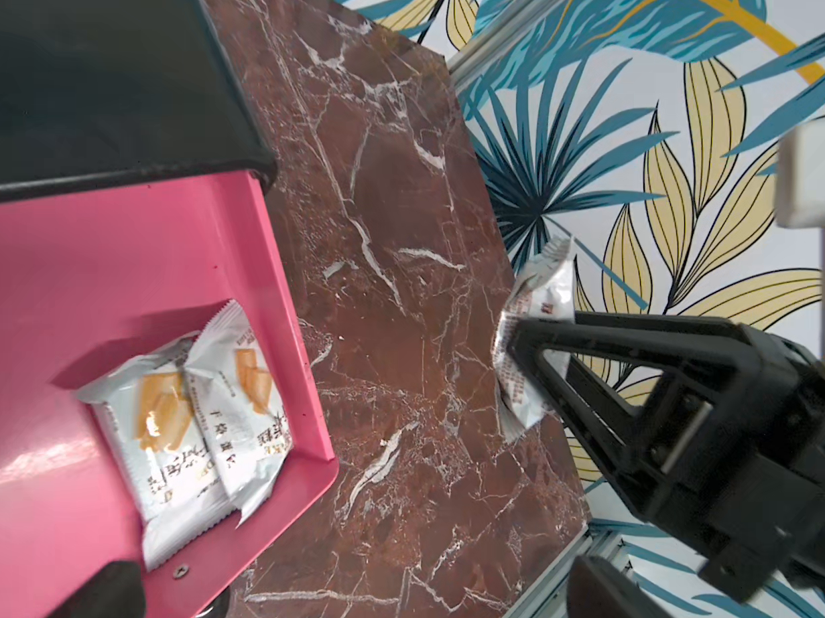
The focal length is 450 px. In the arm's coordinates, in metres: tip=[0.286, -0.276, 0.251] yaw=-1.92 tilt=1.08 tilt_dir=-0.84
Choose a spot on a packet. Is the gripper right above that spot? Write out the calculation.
Packet: at (236, 400)
Where the gripper would land: (81, 553)
Gap right in the image ~ 0.018 m
Gap up in the image ~ 0.058 m
Image right, in the arm's axes = (cos(yaw), sin(yaw)) = (cos(-1.92), sin(-1.92)) = (-0.342, -0.940)
Image up, in the arm's axes = (-sin(yaw), cos(yaw)) = (0.940, -0.342)
Move = gap right * image right + gap up * image up = 0.018 * (-0.342, -0.940) + 0.058 * (0.940, -0.342) = (0.048, -0.037) m
Target = tip + move = (0.286, -0.276) + (0.048, -0.037) = (0.334, -0.313) m
Distance to move = sqrt(0.048**2 + (-0.037)**2) = 0.061 m
Lined up (within 0.02 m)? 0.061 >= 0.02, so no
